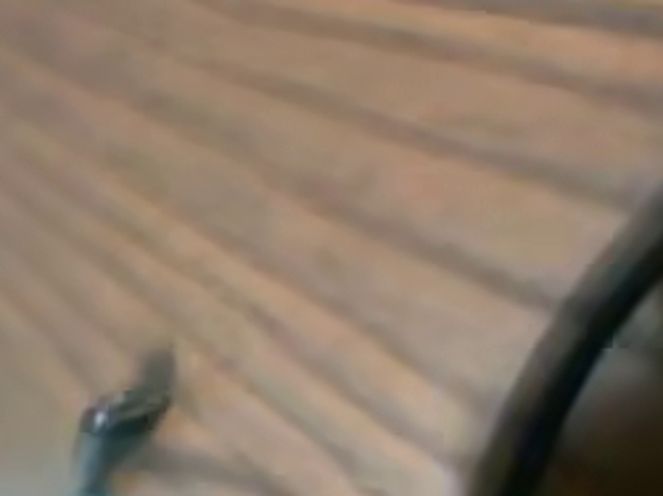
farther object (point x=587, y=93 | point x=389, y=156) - Point x=389, y=156.
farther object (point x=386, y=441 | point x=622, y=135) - Point x=386, y=441.
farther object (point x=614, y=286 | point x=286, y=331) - Point x=286, y=331.
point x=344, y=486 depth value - 5 inches.
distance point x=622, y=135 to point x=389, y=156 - 1 inch.
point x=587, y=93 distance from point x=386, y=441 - 2 inches.
